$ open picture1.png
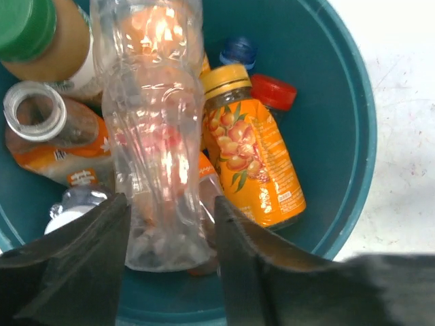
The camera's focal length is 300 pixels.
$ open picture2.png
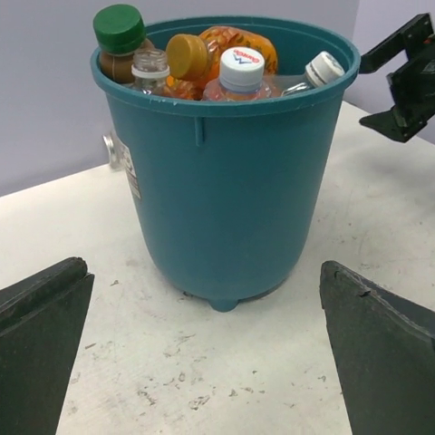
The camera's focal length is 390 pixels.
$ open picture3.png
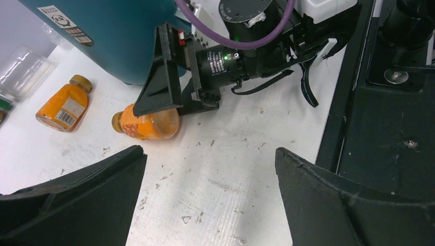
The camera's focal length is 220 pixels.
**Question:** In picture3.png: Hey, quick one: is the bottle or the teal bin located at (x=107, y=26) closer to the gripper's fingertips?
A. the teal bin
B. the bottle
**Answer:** B

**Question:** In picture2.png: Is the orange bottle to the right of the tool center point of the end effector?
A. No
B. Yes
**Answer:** A

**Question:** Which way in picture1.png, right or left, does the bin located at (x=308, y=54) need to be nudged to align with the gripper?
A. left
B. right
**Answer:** A

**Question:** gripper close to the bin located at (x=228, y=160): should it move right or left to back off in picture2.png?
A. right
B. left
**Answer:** B

